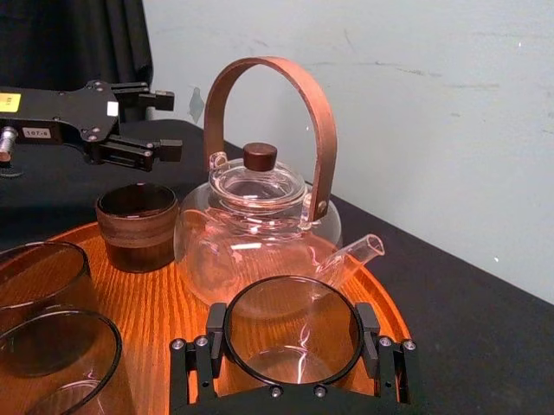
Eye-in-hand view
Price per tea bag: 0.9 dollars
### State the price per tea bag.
The price per tea bag is 0.9 dollars.

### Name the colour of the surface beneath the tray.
Black

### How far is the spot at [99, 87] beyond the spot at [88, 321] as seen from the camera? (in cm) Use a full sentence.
Depth-wise, the spot at [99, 87] exceeds the spot at [88, 321] by 13.1 cm.

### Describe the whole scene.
A transparent teapot with a brown arched handle and a dark lid knob stands on an orange-brown wooden tray, with dark-tinted glasses around it. A black gripper is at the bottom of the view around one of the glasses, and another black robot arm reaches in from the left. Behind them are a pale wall and a black curtain.

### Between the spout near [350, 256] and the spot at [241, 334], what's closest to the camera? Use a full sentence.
In this photo, of the spout near [350, 256] and the spot at [241, 334], the one closer to the camera is the spot at [241, 334].

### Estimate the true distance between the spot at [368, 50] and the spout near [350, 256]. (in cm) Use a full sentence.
The spot at [368, 50] and the spout near [350, 256] sit about 29.1 cm from each other.

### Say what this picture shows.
A clear glass teapot with a tall arched handle sits on a round wooden tray among several glasses, with black robotic grippers nearby.

